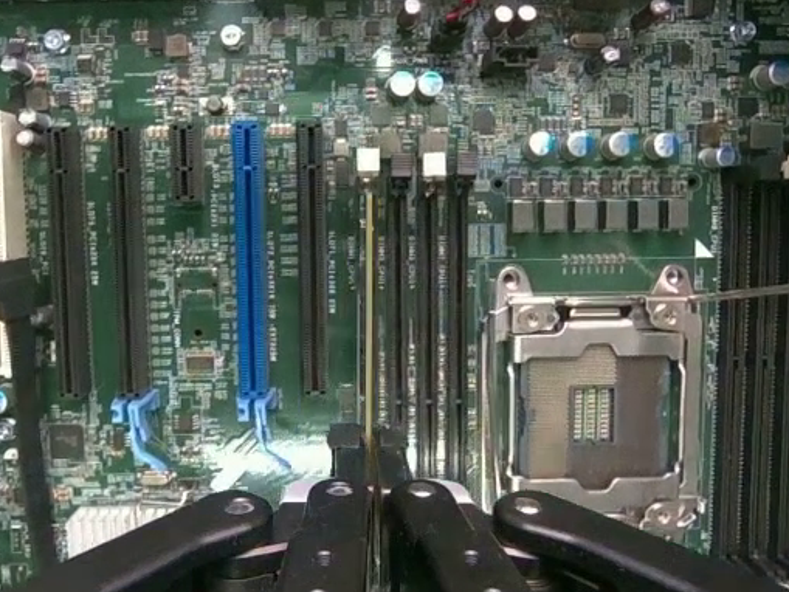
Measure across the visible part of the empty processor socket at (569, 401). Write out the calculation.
True span ~ 7.4 cm
Endpoints: (489, 401), (699, 401)
Apparent span = 699 - 489 = 210 px
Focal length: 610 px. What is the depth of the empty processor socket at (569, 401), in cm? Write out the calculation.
Distance from the camera = focal length * true span / apparent span = 610 * 7.4 / 210 = 21.5 cm
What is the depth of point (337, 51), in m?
0.204
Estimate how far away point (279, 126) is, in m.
0.205
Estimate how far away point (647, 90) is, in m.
0.205
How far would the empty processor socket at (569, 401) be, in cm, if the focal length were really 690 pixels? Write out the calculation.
Distance from the camera = focal length * true span / apparent span = 690 * 7.4 / 210 = 24.3 cm
